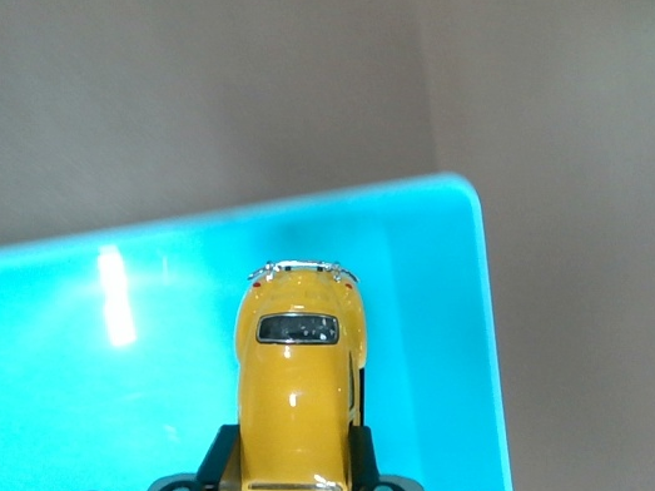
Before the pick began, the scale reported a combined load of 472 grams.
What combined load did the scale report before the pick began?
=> The scale reported a combined load of 472 grams.
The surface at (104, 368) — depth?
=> 0.261m
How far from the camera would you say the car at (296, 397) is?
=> 0.143m
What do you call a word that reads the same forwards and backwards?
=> It is called a palindrome.
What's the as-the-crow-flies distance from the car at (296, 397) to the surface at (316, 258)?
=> 0.144m
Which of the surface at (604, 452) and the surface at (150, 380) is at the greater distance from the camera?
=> The surface at (604, 452)
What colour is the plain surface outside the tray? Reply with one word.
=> Brown
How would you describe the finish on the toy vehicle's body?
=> Smooth and glossy
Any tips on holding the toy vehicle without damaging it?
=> Grip its sides gently, avoiding the bumper
